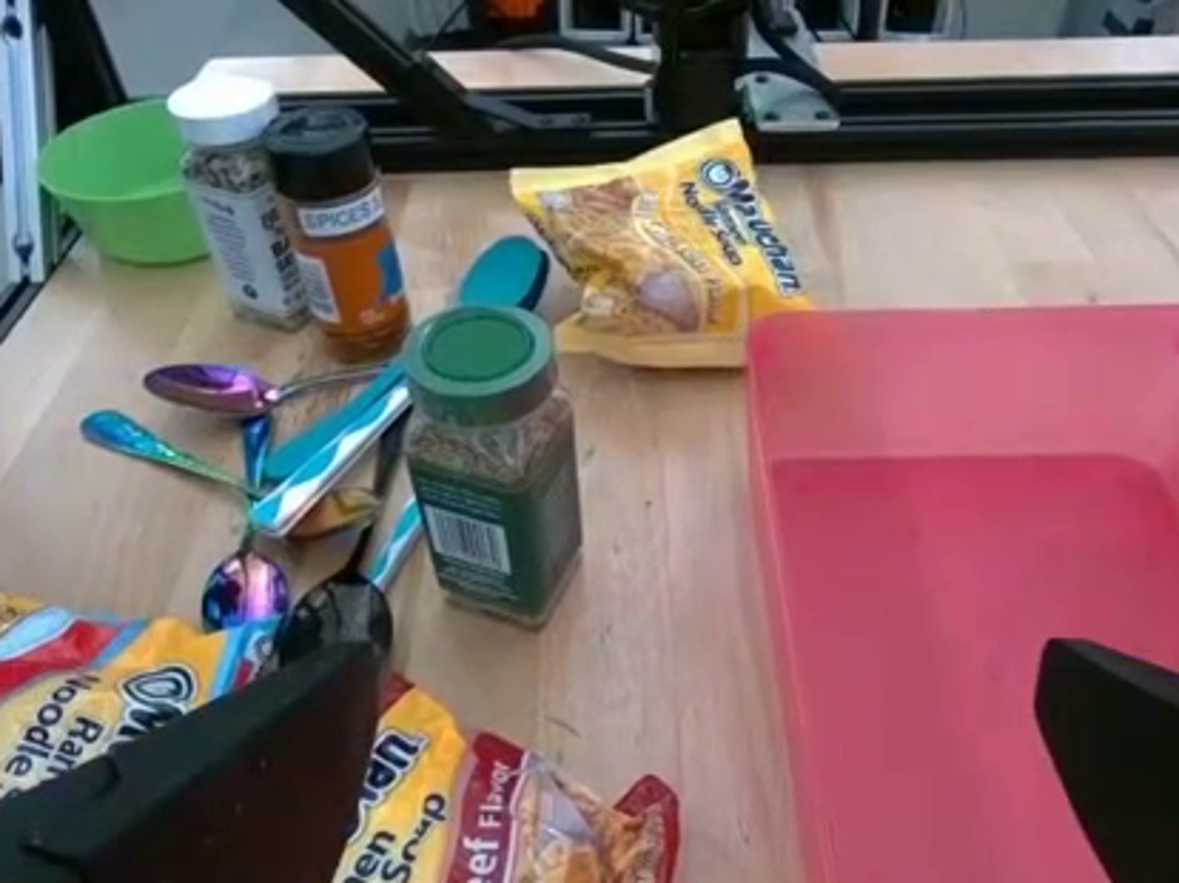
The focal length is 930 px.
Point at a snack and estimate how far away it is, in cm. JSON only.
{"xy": [653, 226], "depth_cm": 41.9}
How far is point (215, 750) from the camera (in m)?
0.075
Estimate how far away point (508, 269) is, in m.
0.457
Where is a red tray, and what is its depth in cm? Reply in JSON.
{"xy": [1046, 474], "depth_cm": 37.7}
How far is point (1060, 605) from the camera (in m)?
0.333
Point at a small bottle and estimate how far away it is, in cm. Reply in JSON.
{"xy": [223, 109], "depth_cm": 38.6}
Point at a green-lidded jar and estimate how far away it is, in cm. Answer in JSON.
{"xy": [488, 451], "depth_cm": 27.5}
